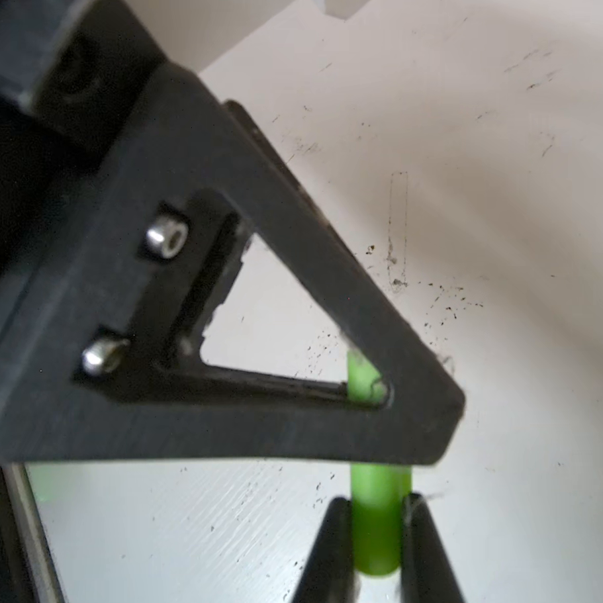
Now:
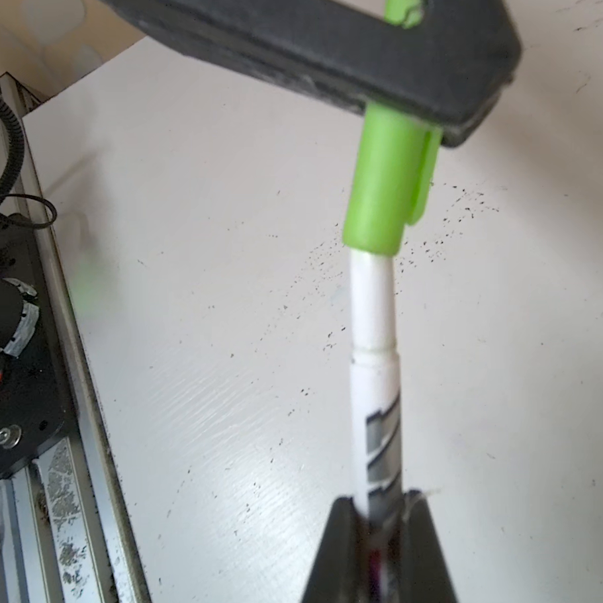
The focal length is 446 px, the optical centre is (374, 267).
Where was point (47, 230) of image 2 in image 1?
hidden
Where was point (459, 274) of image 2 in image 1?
hidden
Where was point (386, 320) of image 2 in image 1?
moved
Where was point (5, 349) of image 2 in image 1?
out of view
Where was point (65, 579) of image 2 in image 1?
out of view
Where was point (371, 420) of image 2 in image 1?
moved
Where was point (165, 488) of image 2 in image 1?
out of view
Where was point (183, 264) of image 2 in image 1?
hidden
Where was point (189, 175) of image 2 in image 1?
hidden
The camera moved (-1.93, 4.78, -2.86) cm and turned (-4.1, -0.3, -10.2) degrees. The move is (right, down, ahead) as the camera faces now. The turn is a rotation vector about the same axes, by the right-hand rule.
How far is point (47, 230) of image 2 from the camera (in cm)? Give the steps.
Match in image 1: hidden, so can't triangulate
Depth by eye ≈ 37.6 cm
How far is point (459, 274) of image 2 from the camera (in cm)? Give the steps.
Match in image 1: hidden, so can't triangulate
Depth by eye ≈ 27.9 cm
